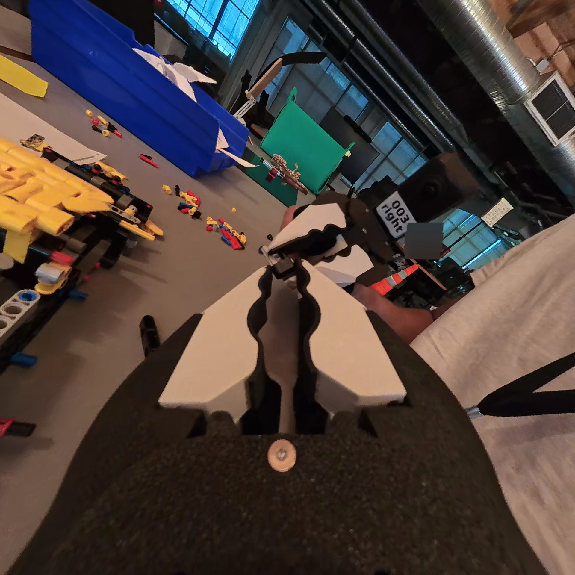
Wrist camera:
Question: How far is the point at [355, 367] located from the white vent at [553, 109] in mm? No need to be exact.
Answer: 4334 millimetres.

Question: Estimate the true distance between the long blue bin at [130, 93] and the green bin at [303, 149]. Report lengths in mm. No need to be exact.
Answer: 1027 millimetres.

Question: Estimate the distance between the camera and the green bin at [303, 149]. Report lengths in mm. No need to be exact.
Answer: 1241 millimetres.

Question: Can you measure the point at [223, 179] to the grey desk at [174, 280] in mm? No need to be exact.
Answer: 382 millimetres.

Question: quick q: the long blue bin at [130, 93] under 560 millimetres from the cam?
Answer: Yes.

Question: Of the grey desk at [174, 280] and the point at [299, 248], which has the smaller depth?
Answer: The point at [299, 248].

Question: what is distance of the white vent at [553, 109] to the camera
Report lengths in mm. No need to be exact.
Answer: 2634 millimetres.

Question: Which one's nearer, the point at [401, 69] or the point at [11, 485]?
Answer: The point at [11, 485].

